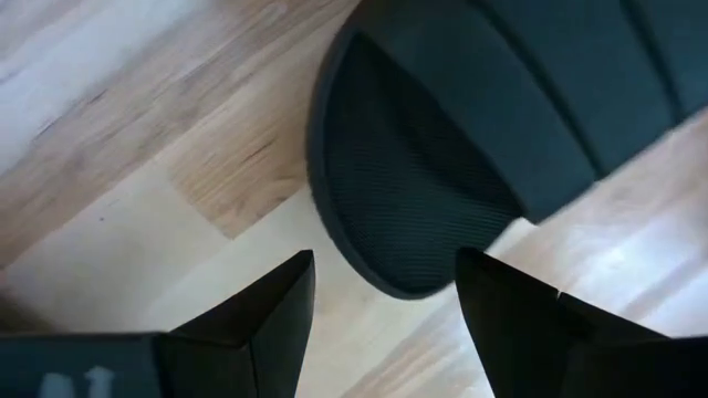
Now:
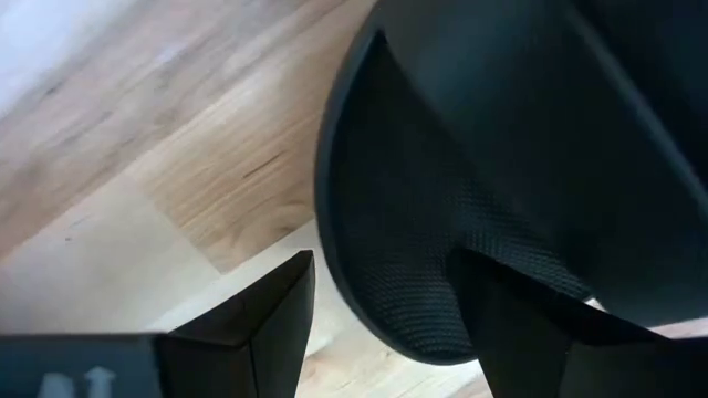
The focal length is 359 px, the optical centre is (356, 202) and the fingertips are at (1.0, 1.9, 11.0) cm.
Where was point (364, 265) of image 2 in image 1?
[355, 218]
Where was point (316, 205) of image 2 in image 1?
[307, 171]
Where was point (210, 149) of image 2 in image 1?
[220, 138]
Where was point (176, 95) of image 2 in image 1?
[195, 98]
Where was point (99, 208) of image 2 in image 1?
[130, 190]
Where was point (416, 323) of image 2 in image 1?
[398, 260]
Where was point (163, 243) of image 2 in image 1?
[180, 218]
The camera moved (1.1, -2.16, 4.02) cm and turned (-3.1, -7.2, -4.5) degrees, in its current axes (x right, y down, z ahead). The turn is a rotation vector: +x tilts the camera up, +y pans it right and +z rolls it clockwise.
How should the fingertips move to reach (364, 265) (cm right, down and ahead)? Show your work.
Same point in image 1: (355, 218)
Lens distortion: small
Corrected for the turn = (355, 218) rotated by (3.1, 7.2, 4.5) degrees = (400, 200)
Disparity in y = 200 - 265 = -65 px
Pixels from centre = 200 - 202 = -2 px
Depth = (focal length * move down - pixels from centre * move ahead) / disparity = (359 * (-2.16) - (-2) * 4.02) / (-65) = (-775.44 - (-8.04)) / (-65) = -767.4 / (-65) = 11.8 cm
Right of the camera = (x - centre x) * depth / focal length = (364 - 356) * 11.8 / 359 = 0.3 cm
Down from the camera = (y - centre y) * depth / focal length = (265 - 202) * 11.8 / 359 = 2.1 cm
Offset = (right, down, depth) - fingertips = (0.3, 2.1, 11.8) - (1.0, 1.9, 11.0) = (-0.7, 0.2, 0.8) cm
Is that point where the fingertips would close? maybe
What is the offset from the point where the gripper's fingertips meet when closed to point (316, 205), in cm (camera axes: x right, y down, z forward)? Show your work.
Same point in image 1: (307, 171)
Lens distortion: small
Corrected for the turn = (307, 171) rotated by (3.1, 7.2, 4.5) degrees = (356, 150)
Disparity in y = 150 - 205 = -55 px
Pixels from centre = 150 - 202 = -52 px
Depth = (focal length * move down - pixels from centre * move ahead) / disparity = (359 * (-2.16) - (-52) * 4.02) / (-55) = (-775.44 - (-209.04)) / (-55) = -566.4 / (-55) = 10.3 cm
Right of the camera = (x - centre x) * depth / focal length = (316 - 356) * 10.3 / 359 = -1.1 cm
Down from the camera = (y - centre y) * depth / focal length = (205 - 202) * 10.3 / 359 = 0.1 cm
Offset = (right, down, depth) - fingertips = (-1.1, 0.1, 10.3) - (1.0, 1.9, 11.0) = (-2.1, -1.8, -0.7) cm
Is that point where the fingertips would close? no
